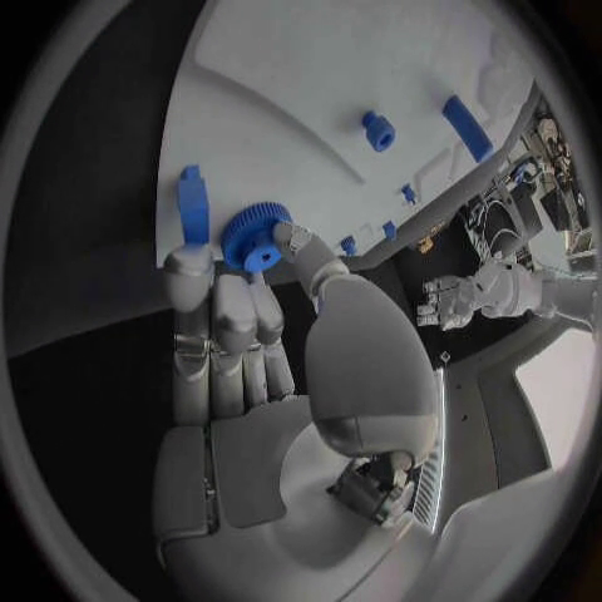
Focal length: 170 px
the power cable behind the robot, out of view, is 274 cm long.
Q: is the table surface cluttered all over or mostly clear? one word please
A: clear
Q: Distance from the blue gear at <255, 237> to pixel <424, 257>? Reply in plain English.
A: Around 2833 millimetres, point to point.
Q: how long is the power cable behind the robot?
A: the power cable is 274 cm long.
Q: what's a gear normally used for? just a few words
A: passing on turning motion
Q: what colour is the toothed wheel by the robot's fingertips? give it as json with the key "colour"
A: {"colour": "blue"}
